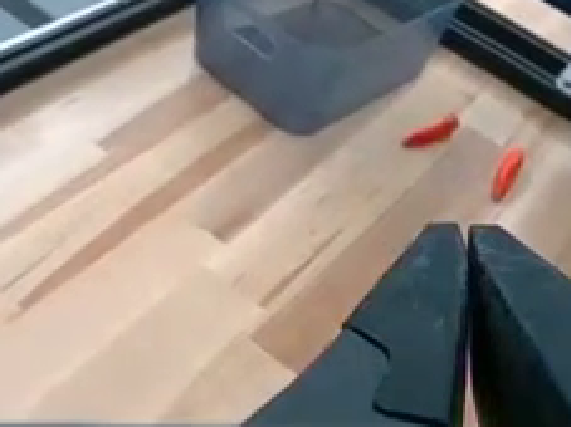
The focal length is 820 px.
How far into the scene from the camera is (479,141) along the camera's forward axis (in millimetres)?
650

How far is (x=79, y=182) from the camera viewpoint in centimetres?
52.8

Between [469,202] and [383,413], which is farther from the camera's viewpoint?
[469,202]

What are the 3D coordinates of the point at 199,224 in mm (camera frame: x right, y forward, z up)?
(-51, 525, -6)

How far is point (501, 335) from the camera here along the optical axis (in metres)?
0.081

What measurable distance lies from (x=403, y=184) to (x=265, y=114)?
0.377ft

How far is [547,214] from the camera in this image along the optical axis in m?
0.607

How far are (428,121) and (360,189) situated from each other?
11.1 centimetres

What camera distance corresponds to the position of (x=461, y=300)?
0.080m

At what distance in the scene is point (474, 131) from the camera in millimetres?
658

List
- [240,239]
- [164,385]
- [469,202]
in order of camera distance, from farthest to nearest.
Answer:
[469,202], [240,239], [164,385]

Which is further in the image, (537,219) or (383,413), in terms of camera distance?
(537,219)

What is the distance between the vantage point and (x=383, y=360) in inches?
2.72

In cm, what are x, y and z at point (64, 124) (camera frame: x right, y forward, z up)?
(-14.4, 55.9, 6.0)

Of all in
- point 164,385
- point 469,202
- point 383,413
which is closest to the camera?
point 383,413

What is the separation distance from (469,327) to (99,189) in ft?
1.524

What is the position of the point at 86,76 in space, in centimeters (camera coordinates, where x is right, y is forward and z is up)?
(-13.9, 59.6, 9.9)

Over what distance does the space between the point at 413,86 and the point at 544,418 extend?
0.631m

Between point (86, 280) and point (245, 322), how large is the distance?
0.299 feet

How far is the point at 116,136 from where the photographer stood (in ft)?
1.843

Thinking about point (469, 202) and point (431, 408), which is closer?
point (431, 408)

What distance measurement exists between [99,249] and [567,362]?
447mm

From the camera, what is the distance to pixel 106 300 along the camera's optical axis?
473 millimetres
